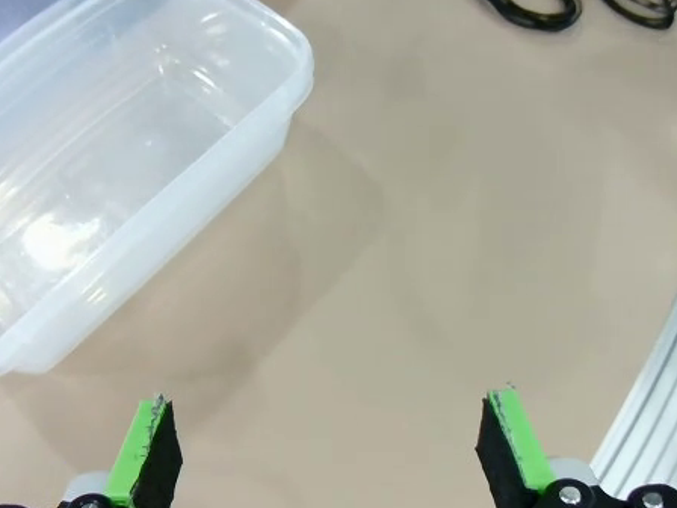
range to the spot at pixel (x=541, y=215) (cm) = 47.8
range to the spot at pixel (x=668, y=295) (cm) = 46.4
range to the spot at pixel (x=543, y=253) (cm) = 46.3
range to the spot at pixel (x=315, y=396) (cm) = 39.6
range to the spot at pixel (x=662, y=213) (cm) = 49.9
